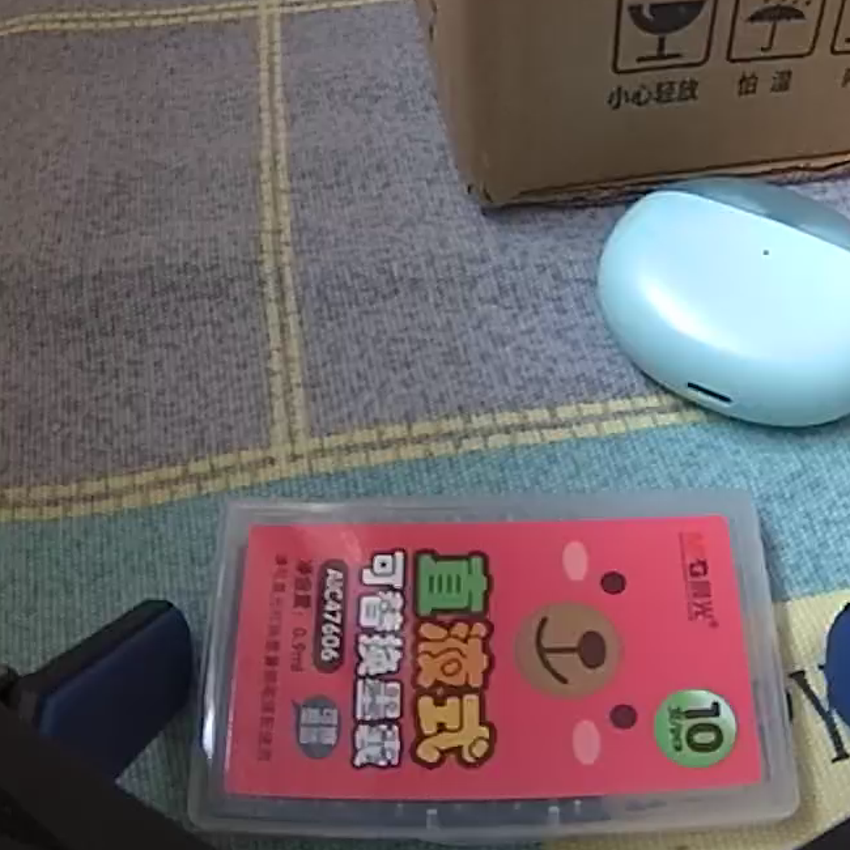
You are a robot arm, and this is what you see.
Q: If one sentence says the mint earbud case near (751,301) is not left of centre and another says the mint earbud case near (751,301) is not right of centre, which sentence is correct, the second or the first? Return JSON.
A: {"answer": "the first"}
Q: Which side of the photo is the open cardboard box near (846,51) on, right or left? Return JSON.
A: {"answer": "right"}
